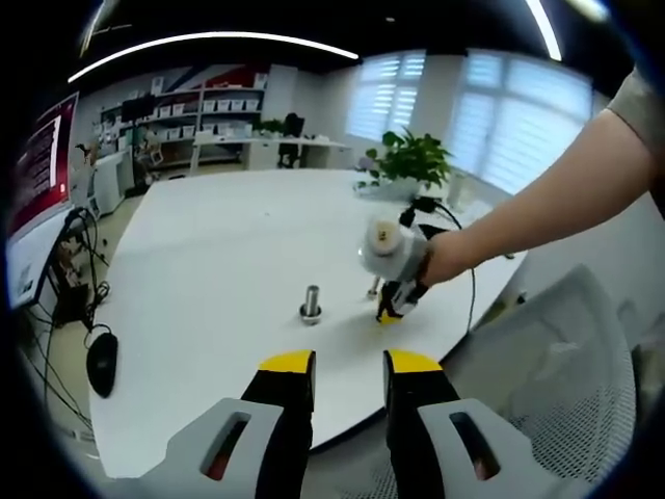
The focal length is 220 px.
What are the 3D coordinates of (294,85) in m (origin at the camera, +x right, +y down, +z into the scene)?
(-1.255, -4.050, 4.054)

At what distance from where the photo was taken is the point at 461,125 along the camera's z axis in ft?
6.929

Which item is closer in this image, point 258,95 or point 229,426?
point 229,426

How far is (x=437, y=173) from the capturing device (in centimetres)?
98.5

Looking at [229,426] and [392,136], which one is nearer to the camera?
[229,426]

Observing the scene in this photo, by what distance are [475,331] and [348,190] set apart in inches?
32.63

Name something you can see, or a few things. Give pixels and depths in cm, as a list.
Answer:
- round white table (208, 260): 41.5 cm
- upright threaded stud (311, 304): 33.0 cm
- potted plant (414, 158): 89.6 cm

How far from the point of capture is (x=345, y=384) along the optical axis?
0.874ft

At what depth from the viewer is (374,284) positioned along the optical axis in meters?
0.417

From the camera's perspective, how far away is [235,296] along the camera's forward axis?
35.4 cm

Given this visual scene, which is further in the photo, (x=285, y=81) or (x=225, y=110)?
(x=285, y=81)

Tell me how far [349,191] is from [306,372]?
3.244 feet

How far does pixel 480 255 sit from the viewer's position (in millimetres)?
231

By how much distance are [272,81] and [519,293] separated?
19.610ft

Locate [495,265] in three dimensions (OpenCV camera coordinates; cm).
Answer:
(53.6, 4.0, 66.8)

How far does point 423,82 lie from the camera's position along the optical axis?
7.672 ft

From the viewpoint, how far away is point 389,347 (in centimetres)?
33.1

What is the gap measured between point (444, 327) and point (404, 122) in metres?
3.354
